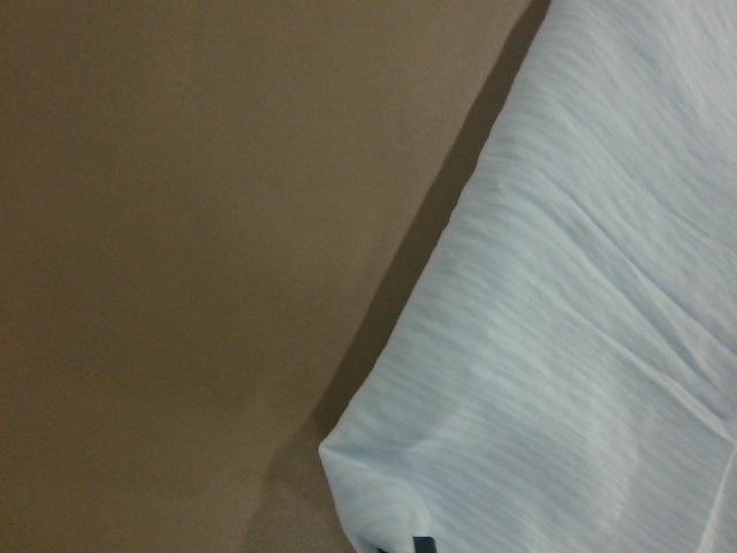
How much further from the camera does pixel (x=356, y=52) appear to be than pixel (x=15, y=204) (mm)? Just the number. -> 28
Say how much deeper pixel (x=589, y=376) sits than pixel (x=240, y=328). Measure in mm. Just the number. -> 28
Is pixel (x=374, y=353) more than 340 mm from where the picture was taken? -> No.
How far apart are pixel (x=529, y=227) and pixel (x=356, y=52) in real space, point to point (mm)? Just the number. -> 81
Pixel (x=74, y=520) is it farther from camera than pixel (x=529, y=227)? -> No.
